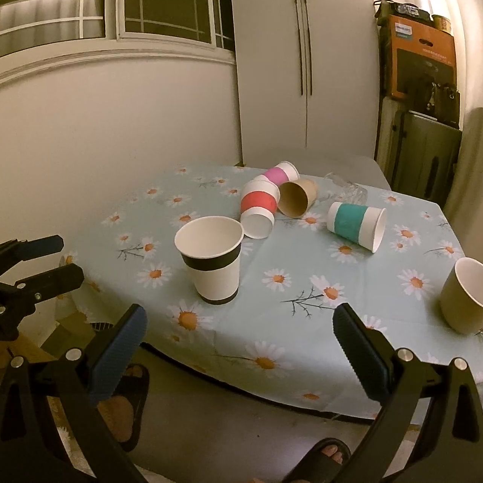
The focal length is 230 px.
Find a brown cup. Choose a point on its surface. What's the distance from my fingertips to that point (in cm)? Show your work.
Where the fingertips would meet: at (240, 307), depth ≈ 12.9 cm
Brown cup: at (298, 195), depth ≈ 41.2 cm
Ahead = object depth - fingertip depth = 41.2 - 12.9 = 28.3 cm
Right of the fingertips ≈ 11.0 cm
Down from the fingertips ≈ -12.4 cm
Straight-line distance = √(ahead² + right² + down²) = √(28.3² + 11.0² + (-12.4)²) = 32.8 cm
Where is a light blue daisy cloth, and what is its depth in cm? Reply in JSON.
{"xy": [271, 344], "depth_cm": 23.5}
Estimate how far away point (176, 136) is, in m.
1.059
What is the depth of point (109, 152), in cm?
73.3
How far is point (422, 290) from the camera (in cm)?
25.7
